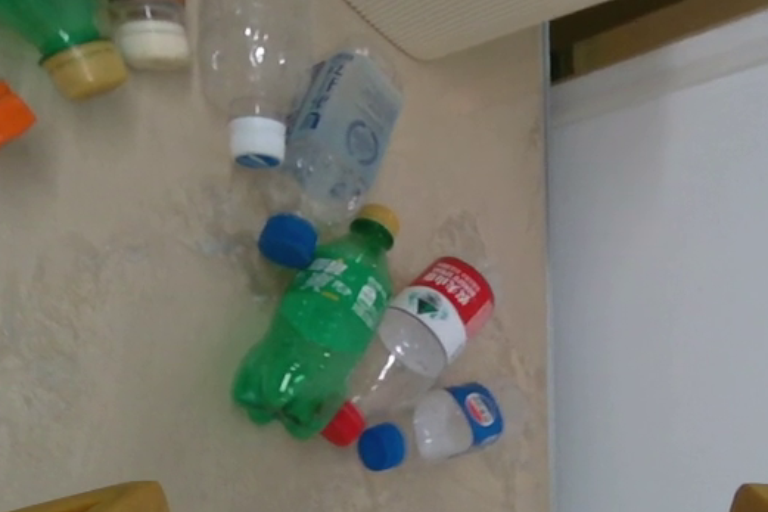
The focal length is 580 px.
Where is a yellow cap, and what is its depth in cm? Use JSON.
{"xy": [84, 71], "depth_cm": 25.4}
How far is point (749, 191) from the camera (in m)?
0.630
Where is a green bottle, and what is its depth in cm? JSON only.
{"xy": [291, 378], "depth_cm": 31.5}
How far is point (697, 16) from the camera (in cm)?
69.5
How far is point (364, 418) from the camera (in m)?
0.379
